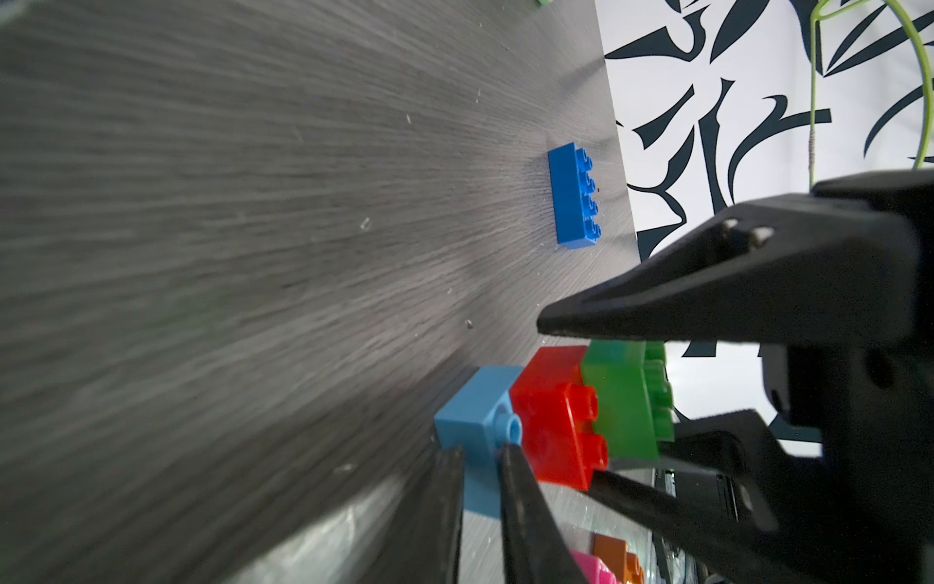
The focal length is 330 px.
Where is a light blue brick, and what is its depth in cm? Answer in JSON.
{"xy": [478, 422], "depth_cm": 8.8}
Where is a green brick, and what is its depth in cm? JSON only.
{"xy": [624, 366], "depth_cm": 9.3}
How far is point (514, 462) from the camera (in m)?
0.084
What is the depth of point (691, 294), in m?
0.073
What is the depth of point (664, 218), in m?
0.606
